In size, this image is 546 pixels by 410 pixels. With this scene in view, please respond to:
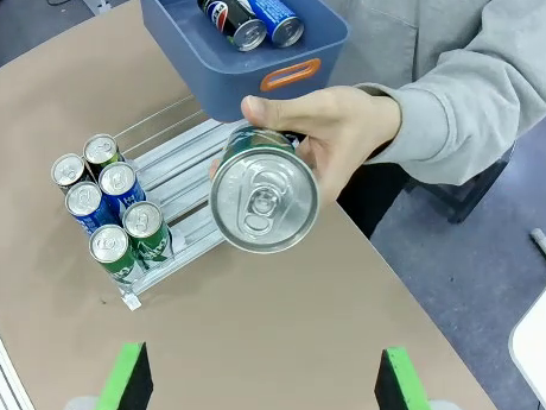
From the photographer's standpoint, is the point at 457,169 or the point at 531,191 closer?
the point at 457,169

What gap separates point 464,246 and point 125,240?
5.132 ft

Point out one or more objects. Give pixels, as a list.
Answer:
- green can [265,190]

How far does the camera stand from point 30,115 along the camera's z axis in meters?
0.758

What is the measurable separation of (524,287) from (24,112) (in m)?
1.925

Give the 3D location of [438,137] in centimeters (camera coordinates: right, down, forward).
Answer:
(15.9, -6.7, 39.0)

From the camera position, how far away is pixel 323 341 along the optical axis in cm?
62.1

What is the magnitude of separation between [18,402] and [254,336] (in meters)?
0.477

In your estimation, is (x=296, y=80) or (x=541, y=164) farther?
(x=541, y=164)

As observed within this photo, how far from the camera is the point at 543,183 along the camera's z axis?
1.891m

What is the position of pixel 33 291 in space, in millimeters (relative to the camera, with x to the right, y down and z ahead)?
(-389, 136, 611)

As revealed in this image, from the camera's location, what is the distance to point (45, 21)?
2045mm

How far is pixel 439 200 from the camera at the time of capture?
179.0cm

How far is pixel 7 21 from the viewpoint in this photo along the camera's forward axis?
2044 mm

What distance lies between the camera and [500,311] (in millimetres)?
1597

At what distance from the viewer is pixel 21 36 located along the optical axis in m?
1.992

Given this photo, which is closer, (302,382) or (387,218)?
(302,382)

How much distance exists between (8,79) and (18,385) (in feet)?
2.123
